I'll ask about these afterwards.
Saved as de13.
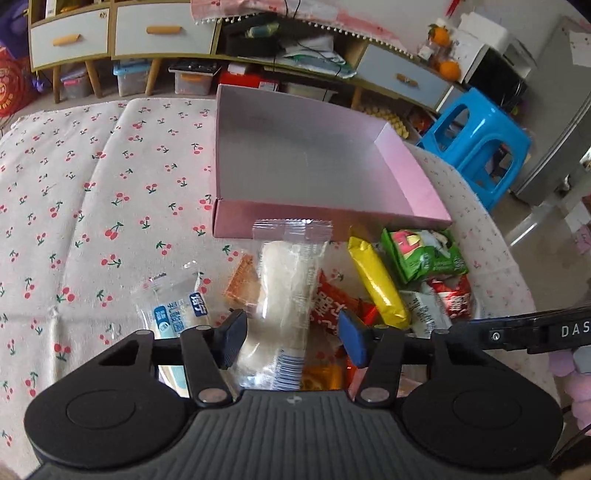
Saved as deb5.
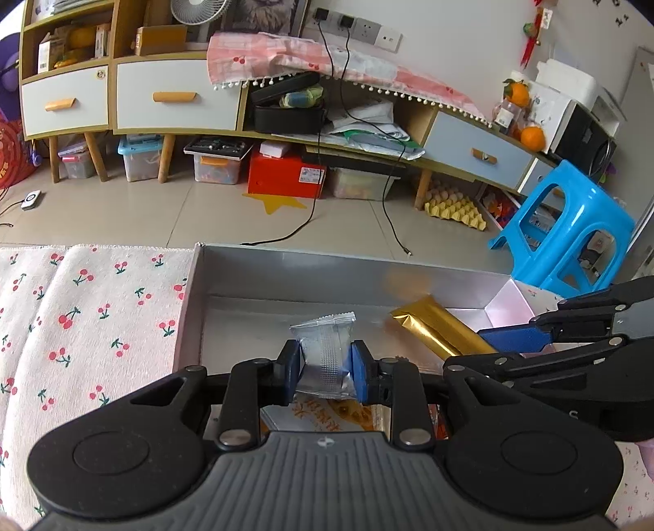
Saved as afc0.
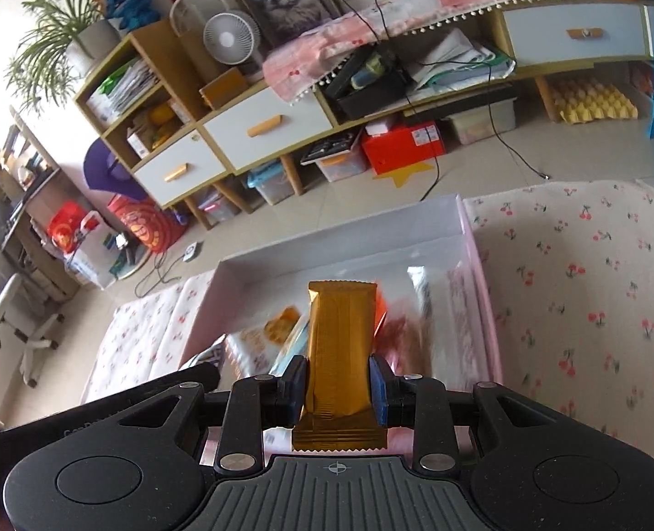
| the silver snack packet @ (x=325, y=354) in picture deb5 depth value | 142 mm. |
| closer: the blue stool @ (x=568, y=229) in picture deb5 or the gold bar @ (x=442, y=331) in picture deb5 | The gold bar. |
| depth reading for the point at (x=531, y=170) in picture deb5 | 913 mm. |
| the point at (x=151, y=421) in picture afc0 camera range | 72 mm. |
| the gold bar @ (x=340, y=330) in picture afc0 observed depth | 149 mm. |
